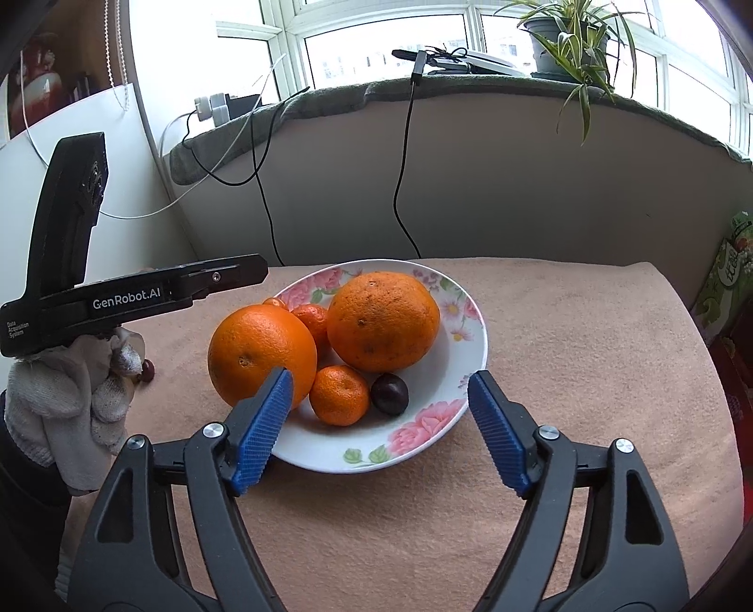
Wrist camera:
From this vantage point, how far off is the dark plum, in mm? 164 mm
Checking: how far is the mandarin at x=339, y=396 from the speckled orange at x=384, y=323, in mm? 49 mm
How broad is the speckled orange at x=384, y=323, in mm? 67 mm
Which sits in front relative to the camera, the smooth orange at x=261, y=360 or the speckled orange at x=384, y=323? the smooth orange
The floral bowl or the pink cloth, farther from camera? the pink cloth
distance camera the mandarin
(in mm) 156 mm
